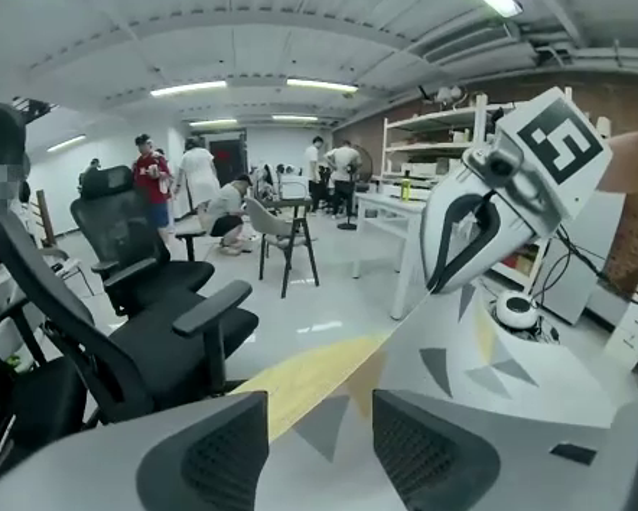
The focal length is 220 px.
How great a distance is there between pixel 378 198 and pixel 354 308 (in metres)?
0.87

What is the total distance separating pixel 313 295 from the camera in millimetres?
1813

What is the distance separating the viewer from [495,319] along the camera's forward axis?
1.29 metres

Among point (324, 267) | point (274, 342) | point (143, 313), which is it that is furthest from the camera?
point (324, 267)

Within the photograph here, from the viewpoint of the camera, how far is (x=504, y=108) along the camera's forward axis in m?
1.66

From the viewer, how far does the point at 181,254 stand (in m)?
2.83

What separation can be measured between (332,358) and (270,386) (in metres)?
0.09

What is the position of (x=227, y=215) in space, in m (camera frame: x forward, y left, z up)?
(2.580, 1.114, 0.498)

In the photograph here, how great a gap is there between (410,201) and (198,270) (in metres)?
1.44

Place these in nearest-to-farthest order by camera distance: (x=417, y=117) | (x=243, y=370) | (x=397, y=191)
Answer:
(x=243, y=370)
(x=397, y=191)
(x=417, y=117)

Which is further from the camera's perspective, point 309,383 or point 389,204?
point 389,204

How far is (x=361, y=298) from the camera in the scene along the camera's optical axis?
177.4 centimetres

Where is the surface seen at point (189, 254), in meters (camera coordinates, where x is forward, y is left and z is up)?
(1.332, 0.847, 0.020)

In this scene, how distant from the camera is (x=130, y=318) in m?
0.75

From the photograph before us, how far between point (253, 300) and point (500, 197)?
1773mm

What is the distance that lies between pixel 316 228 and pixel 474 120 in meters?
2.89

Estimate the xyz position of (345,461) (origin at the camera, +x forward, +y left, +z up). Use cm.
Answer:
(13.8, -2.1, -17.6)

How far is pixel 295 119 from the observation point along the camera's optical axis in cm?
577.4

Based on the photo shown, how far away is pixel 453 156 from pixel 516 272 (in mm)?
1965

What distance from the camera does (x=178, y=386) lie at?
0.48m

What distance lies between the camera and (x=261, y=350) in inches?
48.24

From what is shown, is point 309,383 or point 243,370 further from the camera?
point 243,370

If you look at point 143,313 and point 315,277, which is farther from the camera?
point 315,277
